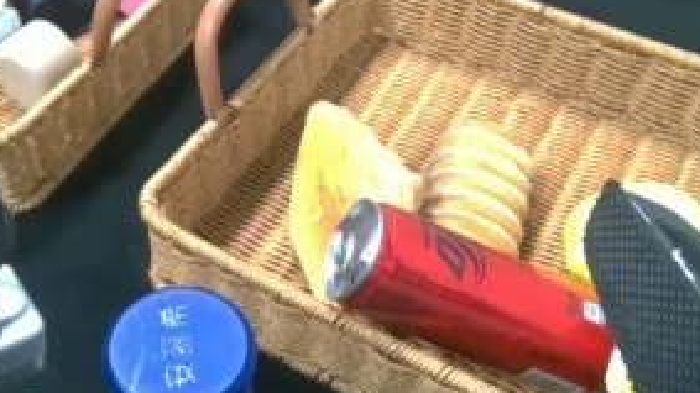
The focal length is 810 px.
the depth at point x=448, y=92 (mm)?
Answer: Looks like 609 millimetres.
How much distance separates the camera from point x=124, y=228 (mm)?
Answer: Close to 499 millimetres.
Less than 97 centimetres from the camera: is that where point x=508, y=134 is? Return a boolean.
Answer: True
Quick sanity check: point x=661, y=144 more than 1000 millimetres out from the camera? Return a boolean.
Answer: False
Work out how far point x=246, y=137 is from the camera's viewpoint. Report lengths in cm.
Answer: Close to 51.7 centimetres.
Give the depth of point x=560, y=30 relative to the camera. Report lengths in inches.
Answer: Looks like 23.0 inches.
